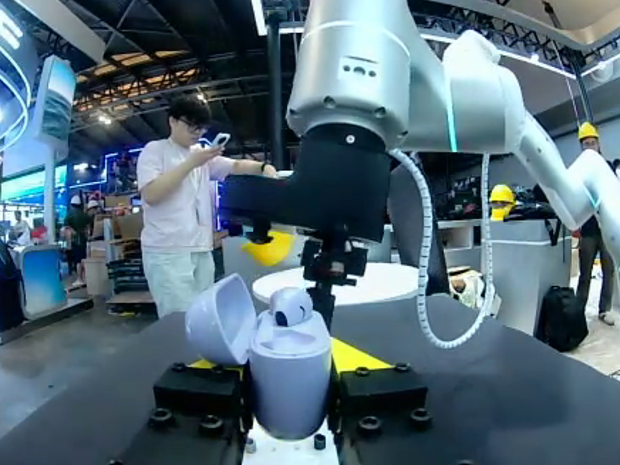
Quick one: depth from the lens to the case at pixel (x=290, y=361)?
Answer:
0.081 m
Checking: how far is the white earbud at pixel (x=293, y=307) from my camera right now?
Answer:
0.098 m
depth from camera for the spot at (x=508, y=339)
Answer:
0.376 m
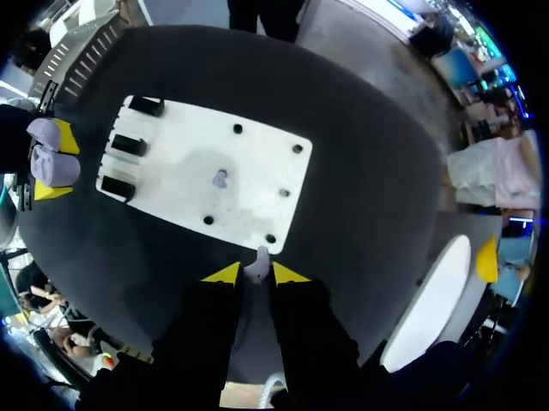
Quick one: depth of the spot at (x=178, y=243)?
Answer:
0.219 m
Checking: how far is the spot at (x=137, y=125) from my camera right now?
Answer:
0.201 m
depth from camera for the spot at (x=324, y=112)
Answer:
0.236 m
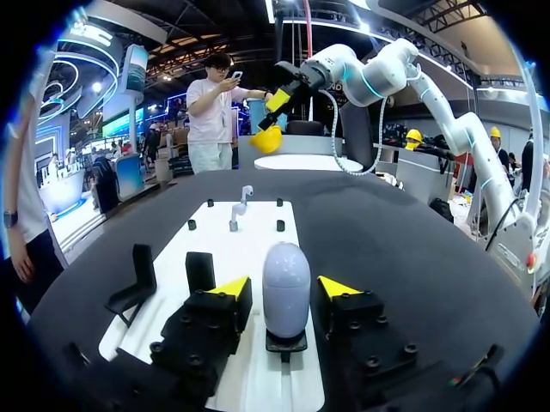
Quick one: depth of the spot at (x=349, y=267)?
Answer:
0.164 m
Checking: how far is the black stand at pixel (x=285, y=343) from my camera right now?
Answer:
0.069 m
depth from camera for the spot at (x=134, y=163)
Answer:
2.232 m
